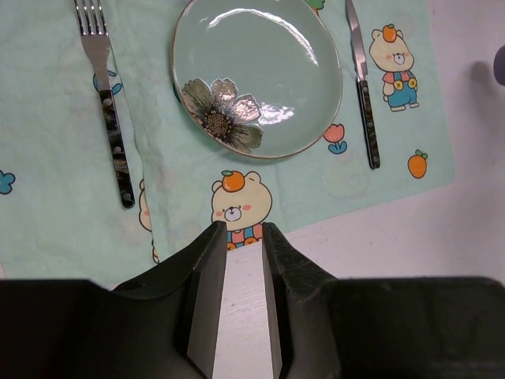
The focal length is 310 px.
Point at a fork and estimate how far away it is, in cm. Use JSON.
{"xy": [95, 41], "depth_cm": 29.6}
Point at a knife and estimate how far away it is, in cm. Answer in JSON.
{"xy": [357, 39], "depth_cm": 40.0}
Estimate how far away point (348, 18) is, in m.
0.397
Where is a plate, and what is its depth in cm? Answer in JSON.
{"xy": [256, 71], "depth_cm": 35.1}
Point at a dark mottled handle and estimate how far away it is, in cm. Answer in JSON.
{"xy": [106, 95], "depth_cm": 29.4}
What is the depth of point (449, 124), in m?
0.457
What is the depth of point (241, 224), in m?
0.345
